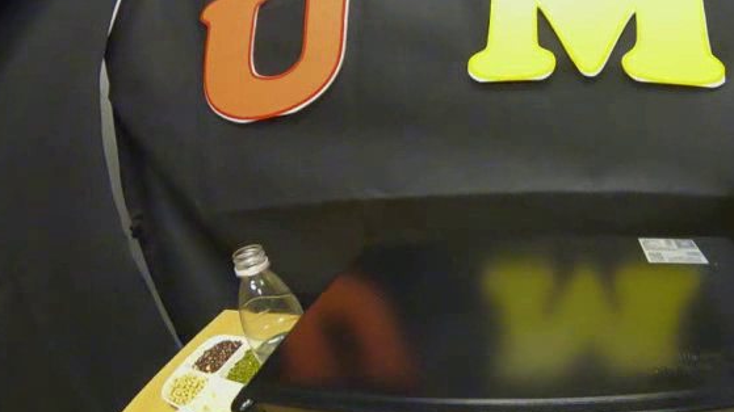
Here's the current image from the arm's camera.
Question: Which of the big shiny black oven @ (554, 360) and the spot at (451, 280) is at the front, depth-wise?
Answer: The big shiny black oven @ (554, 360)

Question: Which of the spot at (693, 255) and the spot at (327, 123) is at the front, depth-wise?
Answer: The spot at (693, 255)

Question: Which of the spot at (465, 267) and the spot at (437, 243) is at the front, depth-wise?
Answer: The spot at (465, 267)

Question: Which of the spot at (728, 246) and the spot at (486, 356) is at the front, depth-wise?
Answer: The spot at (486, 356)

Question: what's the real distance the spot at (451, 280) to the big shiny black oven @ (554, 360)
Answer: 10.3 cm

